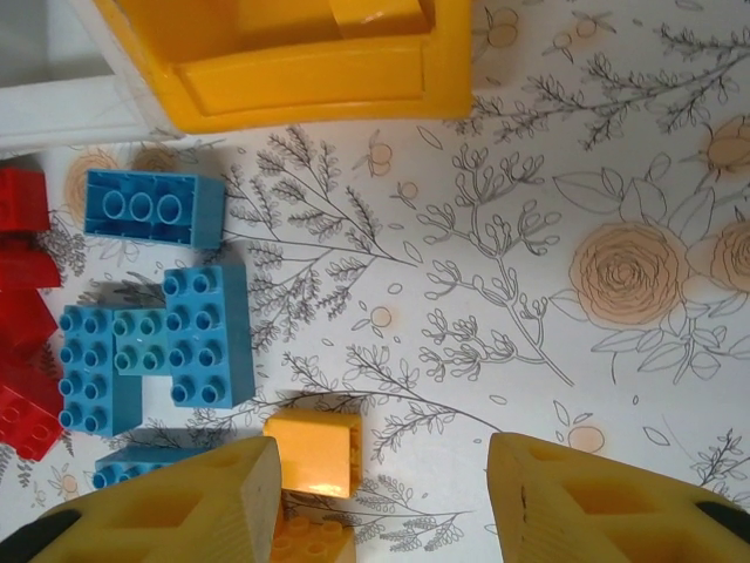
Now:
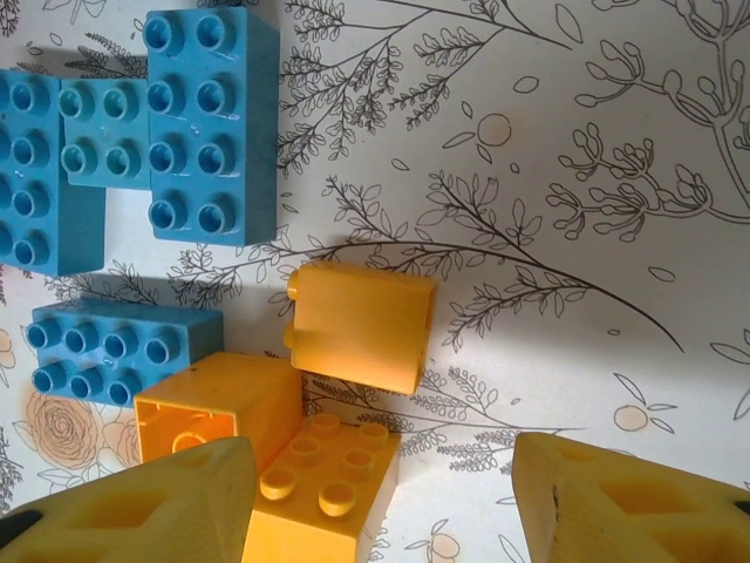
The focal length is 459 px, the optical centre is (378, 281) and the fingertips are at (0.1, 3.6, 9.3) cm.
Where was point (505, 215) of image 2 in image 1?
[396, 369]
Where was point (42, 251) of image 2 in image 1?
[102, 421]
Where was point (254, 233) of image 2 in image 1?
[239, 396]
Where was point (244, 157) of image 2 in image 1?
[227, 352]
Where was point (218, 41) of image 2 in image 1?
[205, 288]
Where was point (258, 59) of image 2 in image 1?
[232, 286]
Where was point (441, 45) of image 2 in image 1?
[341, 268]
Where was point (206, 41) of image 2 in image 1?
[199, 288]
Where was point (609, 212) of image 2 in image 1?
[458, 363]
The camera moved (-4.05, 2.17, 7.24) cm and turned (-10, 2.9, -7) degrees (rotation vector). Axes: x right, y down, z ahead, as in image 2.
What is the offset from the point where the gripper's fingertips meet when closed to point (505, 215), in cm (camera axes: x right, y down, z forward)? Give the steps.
In image 1: (396, 369)
Lens distortion: small
With the camera's turn undone = (396, 369) rotated by (10, -2.9, 7) degrees = (367, 288)
Disparity in x = 367 − 505 = -138 px
Pixels from centre = 367 − 378 = -11 px
Depth = (focal length × move right − pixels from centre × move ahead) ÷ disparity = (459 × (-4.05) − (-11) × 7.24) ÷ (-138) = (-1858.95 − (-79.64)) ÷ (-138) = -1779.31 ÷ (-138) = 12.9 cm
Right of the camera = (x − centre x) × depth ÷ focal length = (505 − 378) × 12.9 ÷ 459 = 3.6 cm
Down from the camera = (y − centre y) × depth ÷ focal length = (215 − 281) × 12.9 ÷ 459 = -1.9 cm
From the fingertips = (right, down, depth) − fingertips = (3.6, -1.9, 12.9) − (0.1, 3.6, 9.3) = (3.5, -5.5, 3.6) cm
Is that point where the fingertips would close? no
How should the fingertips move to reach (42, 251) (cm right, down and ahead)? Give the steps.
In image 1: (102, 421)
Lens distortion: small
With the camera's turn undone = (102, 421) rotated by (10, -2.9, 7) degrees = (68, 305)
Disparity in y = 305 − 251 = 54 px
Pixels from centre = 305 − 281 = 24 px
Depth = (focal length × move down − pixels from centre × move ahead) ÷ disparity = (459 × 2.17 − 24 × 7.24) ÷ 54 = (996.03 − 173.76) ÷ 54 = 822.27 ÷ 54 = 15.2 cm
Right of the camera ≈ -11.3 cm
Down from the camera ≈ -1.0 cm
From the fingertips = (right, down, depth) − fingertips = (-11.3, -1.0, 15.2) − (0.1, 3.6, 9.3) = (-11.4, -4.6, 5.9) cm
Is that point where the fingertips would close? no
